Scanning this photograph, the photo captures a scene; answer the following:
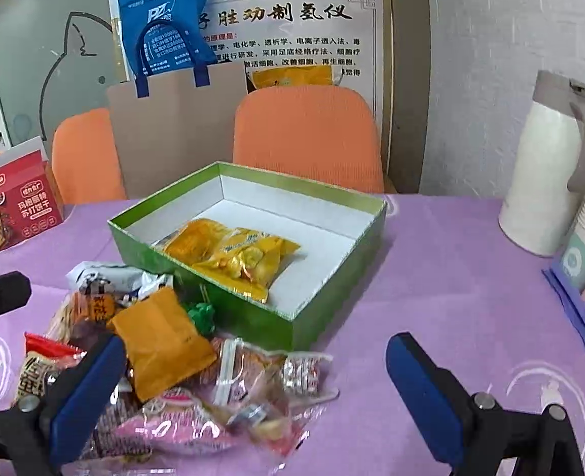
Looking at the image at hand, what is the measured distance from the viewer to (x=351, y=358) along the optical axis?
0.854 ft

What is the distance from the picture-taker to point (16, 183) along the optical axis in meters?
0.392

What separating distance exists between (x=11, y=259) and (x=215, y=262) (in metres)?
0.419

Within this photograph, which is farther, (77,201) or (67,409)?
(77,201)

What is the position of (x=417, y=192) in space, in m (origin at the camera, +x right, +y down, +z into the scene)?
(0.498, -0.181, 1.153)

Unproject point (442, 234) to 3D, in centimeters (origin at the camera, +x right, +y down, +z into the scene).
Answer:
(21.7, -0.6, 41.1)

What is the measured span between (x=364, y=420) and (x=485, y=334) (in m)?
0.159

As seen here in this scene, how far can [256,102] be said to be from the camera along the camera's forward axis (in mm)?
704

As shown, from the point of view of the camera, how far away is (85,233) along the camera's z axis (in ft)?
1.442

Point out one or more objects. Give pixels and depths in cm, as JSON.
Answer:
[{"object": "orange-brown pouch", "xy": [159, 341], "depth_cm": 21.0}]

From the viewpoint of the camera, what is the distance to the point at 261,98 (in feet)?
2.304

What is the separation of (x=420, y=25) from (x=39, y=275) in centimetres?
119.3

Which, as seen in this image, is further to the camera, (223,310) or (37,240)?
(37,240)

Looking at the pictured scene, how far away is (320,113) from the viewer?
707 mm

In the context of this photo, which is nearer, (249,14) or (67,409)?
(67,409)

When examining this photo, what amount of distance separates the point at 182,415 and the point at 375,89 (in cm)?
107.3

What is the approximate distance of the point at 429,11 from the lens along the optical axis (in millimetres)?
751

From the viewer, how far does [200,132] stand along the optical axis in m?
0.809
